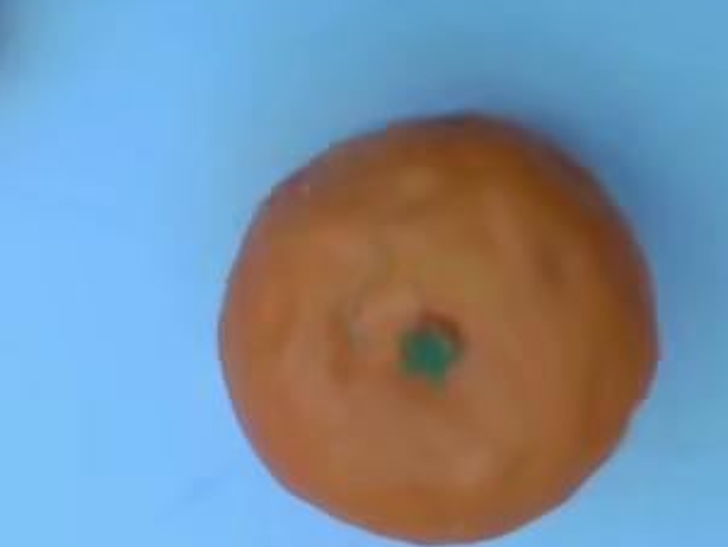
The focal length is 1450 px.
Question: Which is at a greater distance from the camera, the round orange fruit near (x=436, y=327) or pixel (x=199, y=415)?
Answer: Looks like pixel (x=199, y=415).

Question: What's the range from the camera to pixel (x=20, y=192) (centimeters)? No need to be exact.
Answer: Pixel (x=20, y=192) sits about 28 cm away.

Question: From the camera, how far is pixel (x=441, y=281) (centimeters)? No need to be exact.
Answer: Looks like 22 cm.

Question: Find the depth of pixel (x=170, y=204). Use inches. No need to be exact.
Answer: Depth: 11 in.

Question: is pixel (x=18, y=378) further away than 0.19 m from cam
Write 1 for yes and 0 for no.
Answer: 1

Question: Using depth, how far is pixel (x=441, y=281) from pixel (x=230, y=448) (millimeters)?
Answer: I'd say 82 mm.

